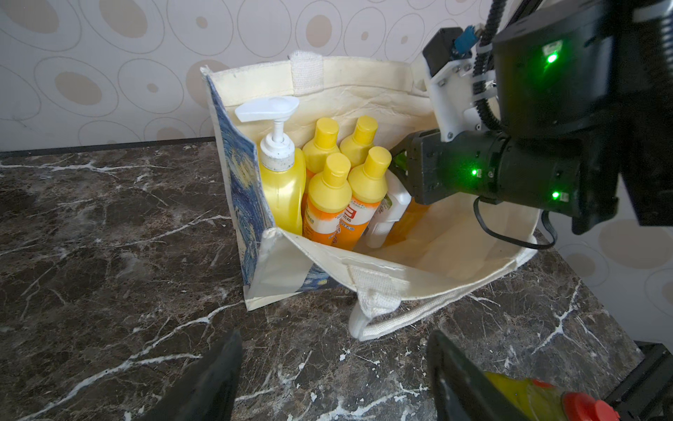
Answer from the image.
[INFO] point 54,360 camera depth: 12 in
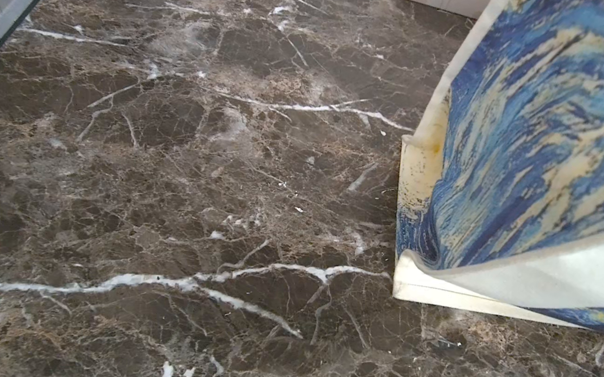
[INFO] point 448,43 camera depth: 16 in
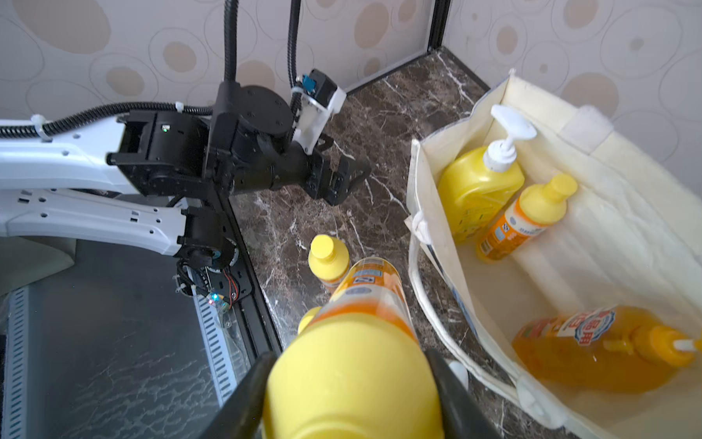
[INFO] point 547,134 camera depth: 12 in
